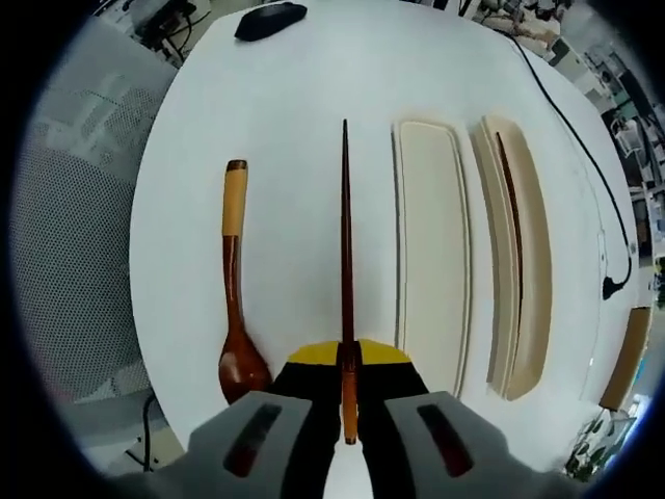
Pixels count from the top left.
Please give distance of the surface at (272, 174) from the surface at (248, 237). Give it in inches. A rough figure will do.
About 2 in.
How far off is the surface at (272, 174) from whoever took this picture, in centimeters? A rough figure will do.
Looks like 15 cm.
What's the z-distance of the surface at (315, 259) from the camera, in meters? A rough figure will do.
Its depth is about 0.14 m.
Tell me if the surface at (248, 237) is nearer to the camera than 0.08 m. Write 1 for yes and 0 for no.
0
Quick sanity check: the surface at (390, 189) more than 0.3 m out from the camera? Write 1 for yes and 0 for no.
0
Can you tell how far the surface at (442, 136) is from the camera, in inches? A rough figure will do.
6 in from the camera.
